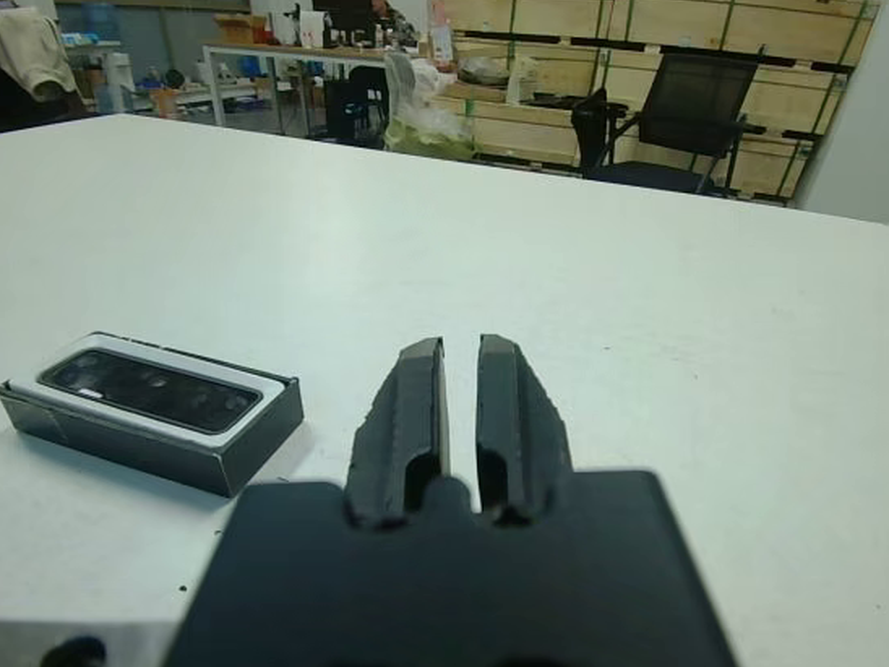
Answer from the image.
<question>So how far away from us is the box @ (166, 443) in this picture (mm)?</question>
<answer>I'd say 169 mm.</answer>
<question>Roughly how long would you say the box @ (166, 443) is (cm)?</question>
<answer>Looks like 10.6 cm.</answer>
